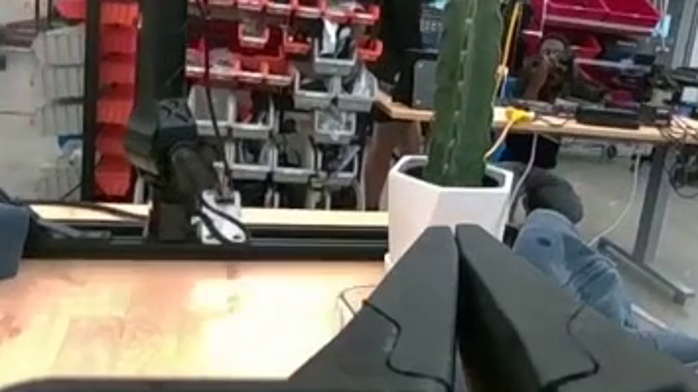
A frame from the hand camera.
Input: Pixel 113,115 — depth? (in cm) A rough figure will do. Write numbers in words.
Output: two hundred fifty-three centimetres
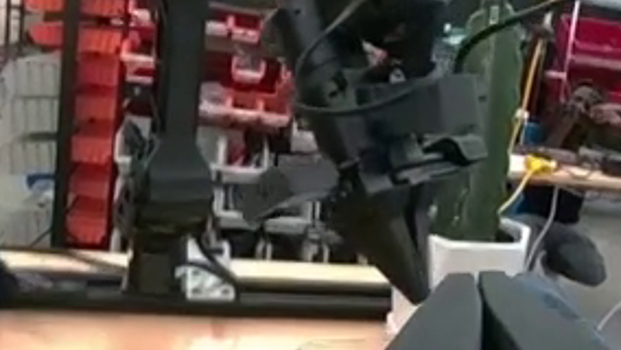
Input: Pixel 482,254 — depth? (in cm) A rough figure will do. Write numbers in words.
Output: sixty-four centimetres
